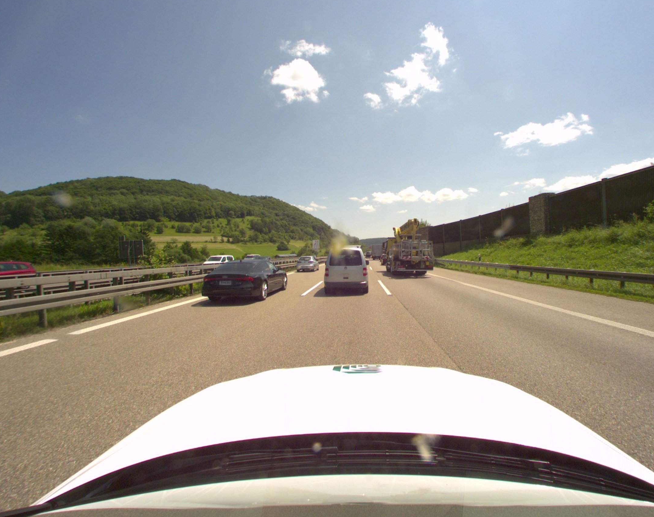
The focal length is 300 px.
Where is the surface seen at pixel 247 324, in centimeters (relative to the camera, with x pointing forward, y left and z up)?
(684, 174, -145)

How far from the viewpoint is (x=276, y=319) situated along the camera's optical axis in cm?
726

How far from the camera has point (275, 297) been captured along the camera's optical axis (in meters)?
11.1

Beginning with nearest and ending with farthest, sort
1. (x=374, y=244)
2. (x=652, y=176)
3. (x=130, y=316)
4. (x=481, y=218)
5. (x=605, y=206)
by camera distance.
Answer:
1. (x=130, y=316)
2. (x=652, y=176)
3. (x=605, y=206)
4. (x=481, y=218)
5. (x=374, y=244)

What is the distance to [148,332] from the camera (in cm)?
645

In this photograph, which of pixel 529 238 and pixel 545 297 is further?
pixel 529 238

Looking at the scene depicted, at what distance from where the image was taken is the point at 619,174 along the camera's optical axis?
617 inches

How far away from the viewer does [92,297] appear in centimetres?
838

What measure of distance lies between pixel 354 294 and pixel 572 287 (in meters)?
8.50

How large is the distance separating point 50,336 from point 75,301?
5.98 ft

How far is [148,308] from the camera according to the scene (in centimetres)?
940

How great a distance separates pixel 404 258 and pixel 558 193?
13.9 meters

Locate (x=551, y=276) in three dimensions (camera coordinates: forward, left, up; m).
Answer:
(13.60, -11.15, -0.86)

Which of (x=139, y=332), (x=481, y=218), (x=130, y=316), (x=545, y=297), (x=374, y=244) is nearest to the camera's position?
(x=139, y=332)

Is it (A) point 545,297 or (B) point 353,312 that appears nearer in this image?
(B) point 353,312

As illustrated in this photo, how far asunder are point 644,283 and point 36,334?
653 inches

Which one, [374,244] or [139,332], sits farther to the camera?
[374,244]

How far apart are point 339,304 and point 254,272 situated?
9.74 ft

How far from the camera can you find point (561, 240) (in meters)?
18.3

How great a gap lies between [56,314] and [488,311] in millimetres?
11005

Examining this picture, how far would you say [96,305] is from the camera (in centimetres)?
985

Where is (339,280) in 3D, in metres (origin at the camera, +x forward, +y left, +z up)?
(10.90, -0.53, -0.79)

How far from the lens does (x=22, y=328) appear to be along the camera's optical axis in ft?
23.9
